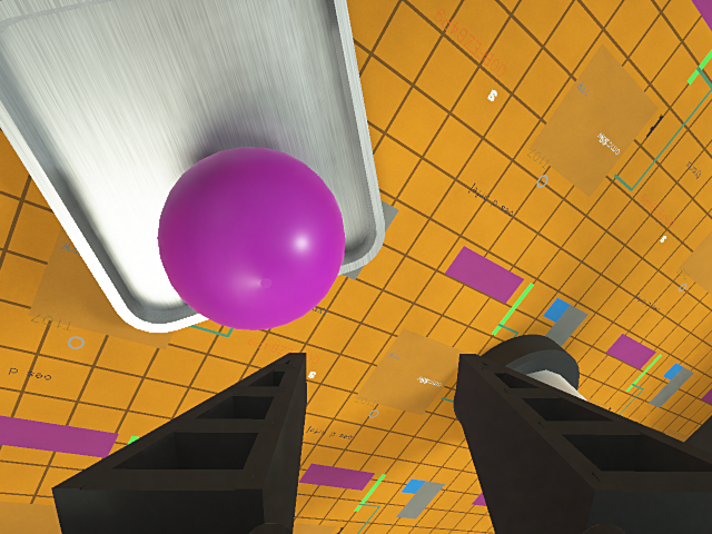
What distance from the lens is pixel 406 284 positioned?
0.230 meters

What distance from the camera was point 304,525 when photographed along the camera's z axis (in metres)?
0.305

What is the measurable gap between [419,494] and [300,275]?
281mm

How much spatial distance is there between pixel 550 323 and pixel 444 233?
119 mm

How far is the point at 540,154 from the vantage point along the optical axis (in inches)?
8.56

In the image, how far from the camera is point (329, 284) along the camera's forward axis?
145 millimetres

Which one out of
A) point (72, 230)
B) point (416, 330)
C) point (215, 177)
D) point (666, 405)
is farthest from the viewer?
point (666, 405)

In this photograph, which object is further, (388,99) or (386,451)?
(386,451)

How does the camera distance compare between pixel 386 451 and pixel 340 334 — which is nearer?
pixel 340 334

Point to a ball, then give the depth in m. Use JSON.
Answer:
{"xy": [250, 238], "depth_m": 0.120}

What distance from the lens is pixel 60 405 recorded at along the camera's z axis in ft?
0.654

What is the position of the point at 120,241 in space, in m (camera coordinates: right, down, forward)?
(-0.099, -0.011, 0.170)

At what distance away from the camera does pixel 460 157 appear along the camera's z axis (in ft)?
0.669

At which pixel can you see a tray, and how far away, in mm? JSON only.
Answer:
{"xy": [166, 110], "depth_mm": 153}

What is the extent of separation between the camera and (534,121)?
207 mm

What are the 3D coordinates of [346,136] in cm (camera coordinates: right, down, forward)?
(-0.4, -5.7, 17.9)

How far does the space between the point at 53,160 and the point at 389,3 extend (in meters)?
0.142

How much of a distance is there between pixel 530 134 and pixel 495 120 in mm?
23

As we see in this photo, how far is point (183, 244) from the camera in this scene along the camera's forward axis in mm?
123
